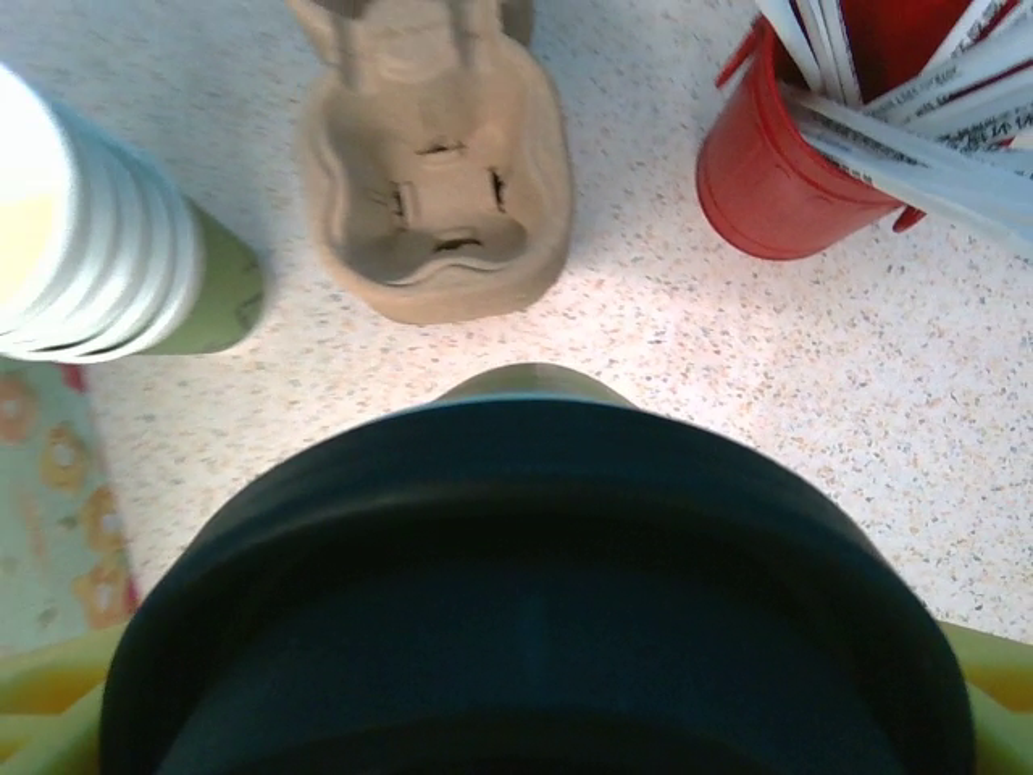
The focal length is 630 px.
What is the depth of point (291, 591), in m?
0.062
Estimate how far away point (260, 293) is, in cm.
32.4
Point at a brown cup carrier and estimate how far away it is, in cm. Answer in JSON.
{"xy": [436, 165], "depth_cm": 28.7}
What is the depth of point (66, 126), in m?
0.182
